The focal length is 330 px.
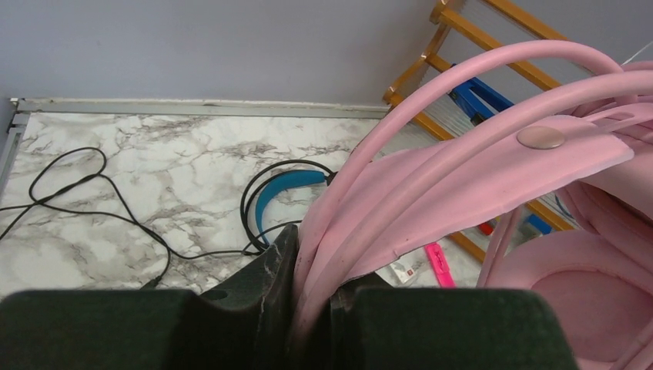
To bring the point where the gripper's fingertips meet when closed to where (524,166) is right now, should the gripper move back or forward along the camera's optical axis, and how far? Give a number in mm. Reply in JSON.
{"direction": "back", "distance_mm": 60}

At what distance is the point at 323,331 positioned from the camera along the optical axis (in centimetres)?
8.5

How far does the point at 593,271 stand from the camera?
0.433 ft

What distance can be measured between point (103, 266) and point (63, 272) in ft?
0.179

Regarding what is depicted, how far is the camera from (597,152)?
88 mm

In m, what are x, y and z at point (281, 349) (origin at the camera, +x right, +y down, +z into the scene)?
(-0.012, 0.040, 0.083)

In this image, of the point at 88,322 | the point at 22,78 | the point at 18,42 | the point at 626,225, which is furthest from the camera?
the point at 22,78

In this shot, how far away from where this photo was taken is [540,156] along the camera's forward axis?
0.296ft

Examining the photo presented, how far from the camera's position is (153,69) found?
582mm

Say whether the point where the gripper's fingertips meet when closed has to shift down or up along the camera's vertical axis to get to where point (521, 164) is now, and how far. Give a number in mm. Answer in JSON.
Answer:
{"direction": "up", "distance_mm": 25}

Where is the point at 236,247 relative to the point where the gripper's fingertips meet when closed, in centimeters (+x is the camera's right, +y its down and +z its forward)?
(-14.8, 7.9, 40.3)

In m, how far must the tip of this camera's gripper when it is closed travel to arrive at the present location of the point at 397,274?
0.447

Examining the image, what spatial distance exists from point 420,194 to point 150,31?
1.892ft

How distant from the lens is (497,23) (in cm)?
48.8

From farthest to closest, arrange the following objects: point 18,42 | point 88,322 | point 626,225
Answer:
point 18,42 > point 626,225 > point 88,322

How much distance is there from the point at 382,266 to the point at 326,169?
0.521 meters

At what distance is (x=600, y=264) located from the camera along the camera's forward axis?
0.129m

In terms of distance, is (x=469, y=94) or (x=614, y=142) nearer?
(x=614, y=142)

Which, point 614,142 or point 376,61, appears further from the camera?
point 376,61

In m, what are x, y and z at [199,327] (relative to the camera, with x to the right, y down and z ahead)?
(-0.015, 0.016, 0.039)

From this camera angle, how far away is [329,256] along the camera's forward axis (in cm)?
9.2

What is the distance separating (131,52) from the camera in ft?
1.784

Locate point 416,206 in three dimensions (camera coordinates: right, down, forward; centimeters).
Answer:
(2.4, 0.5, 9.0)

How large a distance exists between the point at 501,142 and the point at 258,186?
53.0 centimetres

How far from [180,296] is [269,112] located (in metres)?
0.671

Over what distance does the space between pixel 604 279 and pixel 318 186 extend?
50.8 centimetres

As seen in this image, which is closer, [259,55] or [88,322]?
[88,322]
